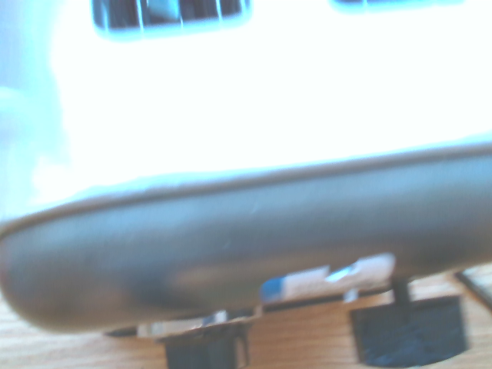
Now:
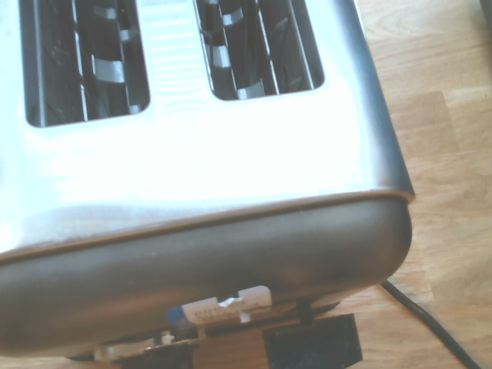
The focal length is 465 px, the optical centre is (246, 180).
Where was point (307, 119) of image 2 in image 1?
[444, 47]
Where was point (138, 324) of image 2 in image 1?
[227, 297]
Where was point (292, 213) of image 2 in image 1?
[429, 164]
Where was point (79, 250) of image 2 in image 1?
[161, 201]
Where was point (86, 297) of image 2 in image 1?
[168, 262]
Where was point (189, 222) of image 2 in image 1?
[301, 171]
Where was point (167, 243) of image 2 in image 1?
[272, 196]
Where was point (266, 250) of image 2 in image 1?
[395, 210]
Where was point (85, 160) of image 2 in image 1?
[167, 87]
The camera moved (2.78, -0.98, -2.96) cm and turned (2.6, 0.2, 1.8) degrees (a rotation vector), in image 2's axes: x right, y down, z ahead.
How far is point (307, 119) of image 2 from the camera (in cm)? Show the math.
In image 1: (444, 47)
Lens distortion: small
Corrected for the turn = (444, 47) rotated by (-2.6, -0.2, -1.8) degrees = (436, 64)
Parallax in x = 436 - 307 = 129 px
Pixels from centre = 436 - 246 = 190 px
Depth = (focal length * move right - pixels from centre * move ahead) / parallax = (465 * 2.78 - 190 * (-2.96)) / 129 = (1292.7 - (-562.4)) / 129 = 1855.1 / 129 = 14.4 cm
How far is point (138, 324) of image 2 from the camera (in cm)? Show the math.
In image 1: (227, 297)
Lens distortion: small
Corrected for the turn = (227, 297) rotated by (-2.6, -0.2, -1.8) degrees = (229, 320)
Parallax in x = 229 - 138 = 91 px
Pixels from centre = 229 - 246 = -17 px
Depth = (focal length * move right - pixels from centre * move ahead) / parallax = (465 * 2.78 - (-17) * (-2.96)) / 91 = (1292.7 - 50.32) / 91 = 1242.38 / 91 = 13.7 cm
